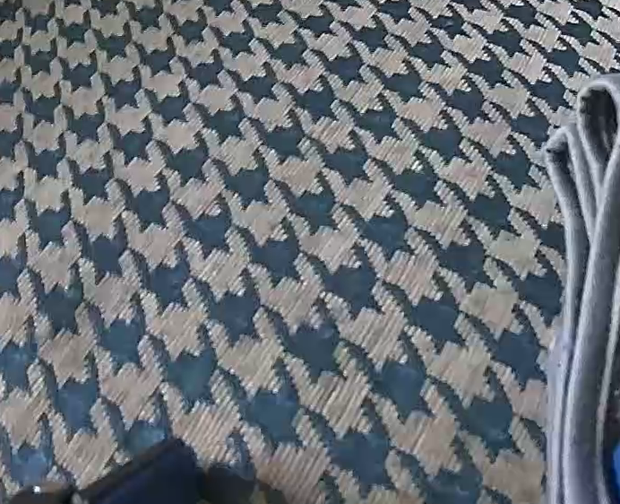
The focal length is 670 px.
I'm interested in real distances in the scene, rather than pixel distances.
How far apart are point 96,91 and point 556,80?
0.175 meters

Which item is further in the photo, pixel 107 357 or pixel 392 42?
pixel 392 42

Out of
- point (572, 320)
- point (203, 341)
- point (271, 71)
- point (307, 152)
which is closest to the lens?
point (572, 320)

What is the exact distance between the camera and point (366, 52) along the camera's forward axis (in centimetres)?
24.7

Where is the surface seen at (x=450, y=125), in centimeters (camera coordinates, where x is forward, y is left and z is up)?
(22.0, -4.7, 4.4)

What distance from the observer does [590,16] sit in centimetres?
25.6

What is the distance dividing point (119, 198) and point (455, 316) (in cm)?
11.1

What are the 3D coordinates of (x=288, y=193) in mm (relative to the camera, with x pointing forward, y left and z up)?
(206, 7, 18)

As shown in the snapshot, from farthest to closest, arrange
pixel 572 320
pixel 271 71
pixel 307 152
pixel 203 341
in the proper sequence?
pixel 271 71 → pixel 307 152 → pixel 203 341 → pixel 572 320

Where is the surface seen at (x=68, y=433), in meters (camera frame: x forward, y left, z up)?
(0.158, 0.063, -0.045)

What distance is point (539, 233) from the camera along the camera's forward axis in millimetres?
191

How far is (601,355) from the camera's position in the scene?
137 mm

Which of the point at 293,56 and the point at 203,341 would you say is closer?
the point at 203,341

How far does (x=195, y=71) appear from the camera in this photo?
0.248 meters

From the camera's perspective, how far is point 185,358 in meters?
0.170

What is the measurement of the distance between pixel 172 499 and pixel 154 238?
0.307 feet

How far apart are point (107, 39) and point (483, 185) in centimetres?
16.8

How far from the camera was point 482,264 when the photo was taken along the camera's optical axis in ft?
0.607

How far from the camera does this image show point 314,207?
202mm

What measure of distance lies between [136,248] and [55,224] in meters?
0.031

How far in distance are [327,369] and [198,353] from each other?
0.034m

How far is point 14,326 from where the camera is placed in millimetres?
178

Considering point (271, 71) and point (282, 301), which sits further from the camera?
point (271, 71)
